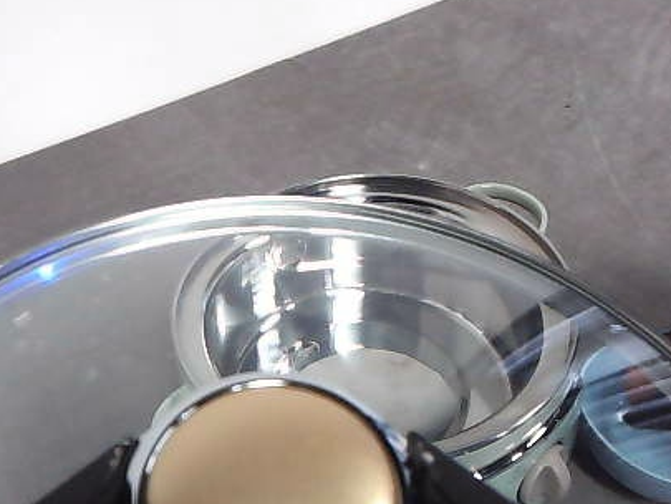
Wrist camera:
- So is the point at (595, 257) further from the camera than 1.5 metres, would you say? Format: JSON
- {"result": false}
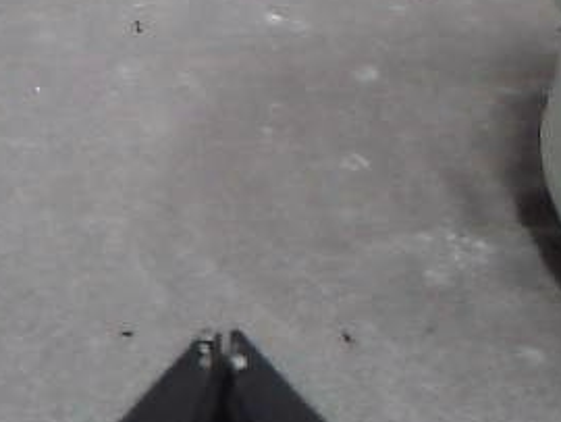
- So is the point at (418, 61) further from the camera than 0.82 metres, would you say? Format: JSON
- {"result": false}
